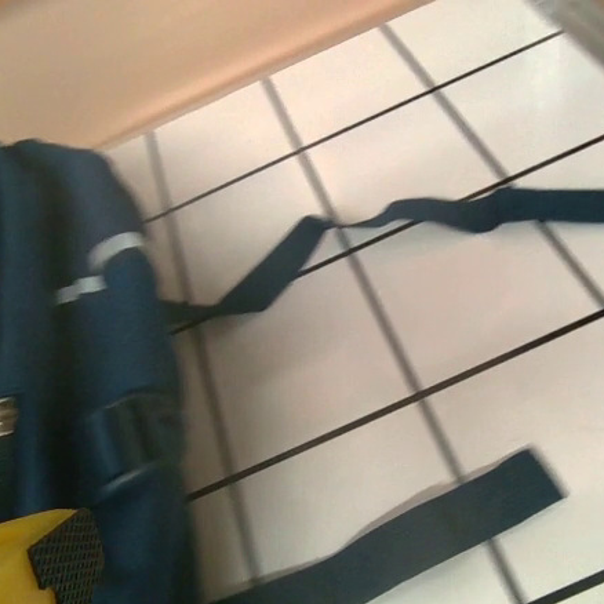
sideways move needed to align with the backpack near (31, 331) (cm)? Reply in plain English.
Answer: To be in line with the backpack near (31, 331), the fingertips should slide 13 centimetres to the left.
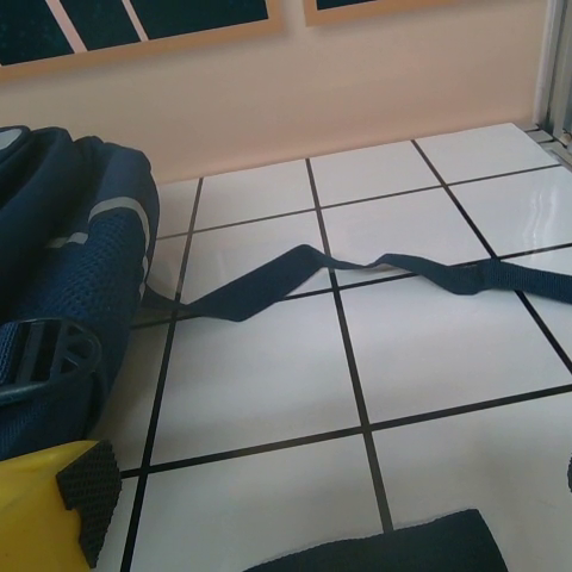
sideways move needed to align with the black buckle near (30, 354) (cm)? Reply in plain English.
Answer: To be in line with the black buckle near (30, 354), the fingertips should slide 10 centimetres to the left.
